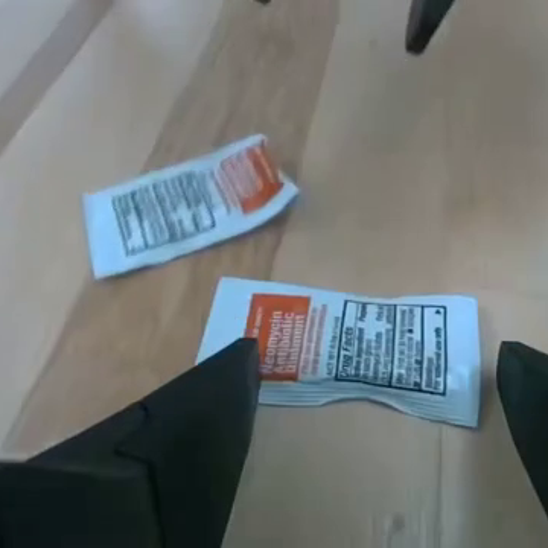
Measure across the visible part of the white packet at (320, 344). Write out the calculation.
Actual size ≈ 6.2 cm
Opposite edges: (205, 332), (480, 363)
Size in the image = √((480 − 205)² + (363 − 332)²) = 277 px
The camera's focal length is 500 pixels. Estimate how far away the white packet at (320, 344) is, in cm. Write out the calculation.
Distance from the camera = focal length × actual size ÷ size in the image = 500 × 6.2 ÷ 277 = 11.2 cm
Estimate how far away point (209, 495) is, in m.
0.078
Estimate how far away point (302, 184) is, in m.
0.137
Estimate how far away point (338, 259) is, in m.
0.125
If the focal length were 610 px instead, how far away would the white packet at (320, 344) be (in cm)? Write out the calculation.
Distance from the camera = focal length × actual size ÷ size in the image = 610 × 6.2 ÷ 277 = 13.7 cm
